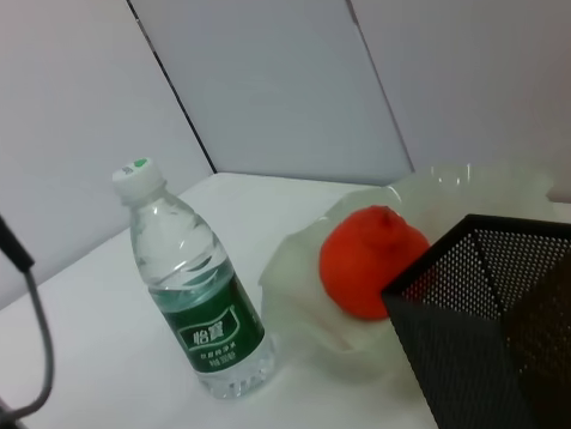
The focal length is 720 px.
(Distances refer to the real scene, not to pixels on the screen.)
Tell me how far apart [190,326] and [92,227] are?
519 millimetres

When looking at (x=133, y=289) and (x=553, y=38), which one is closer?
(x=553, y=38)

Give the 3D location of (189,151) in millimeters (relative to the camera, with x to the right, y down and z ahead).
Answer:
(-136, -89, 1026)

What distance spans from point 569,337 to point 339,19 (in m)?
0.427

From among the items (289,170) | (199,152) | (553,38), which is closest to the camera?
(553,38)

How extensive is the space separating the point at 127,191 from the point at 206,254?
6.7cm

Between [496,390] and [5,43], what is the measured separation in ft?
2.488

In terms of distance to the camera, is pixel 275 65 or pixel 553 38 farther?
pixel 275 65

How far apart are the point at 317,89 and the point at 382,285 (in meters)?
0.301

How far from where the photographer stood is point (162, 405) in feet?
1.803

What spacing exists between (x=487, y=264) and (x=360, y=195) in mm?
224

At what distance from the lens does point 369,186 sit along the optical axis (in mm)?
767

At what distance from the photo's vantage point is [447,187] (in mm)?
580

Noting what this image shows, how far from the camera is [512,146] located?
0.589m

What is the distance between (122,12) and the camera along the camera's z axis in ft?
3.122

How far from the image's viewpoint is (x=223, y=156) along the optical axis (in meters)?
1.004

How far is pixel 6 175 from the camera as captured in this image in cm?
89.8

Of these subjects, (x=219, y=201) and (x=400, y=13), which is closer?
(x=400, y=13)

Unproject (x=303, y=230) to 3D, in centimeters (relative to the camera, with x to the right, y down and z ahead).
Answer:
(1.5, 1.3, 58.4)

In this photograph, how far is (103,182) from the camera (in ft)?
3.168

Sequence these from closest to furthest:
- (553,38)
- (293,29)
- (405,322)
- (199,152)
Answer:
(405,322) < (553,38) < (293,29) < (199,152)

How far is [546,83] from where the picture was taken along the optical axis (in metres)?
0.532

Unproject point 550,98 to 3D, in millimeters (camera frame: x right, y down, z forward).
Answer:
(192, -84, 536)
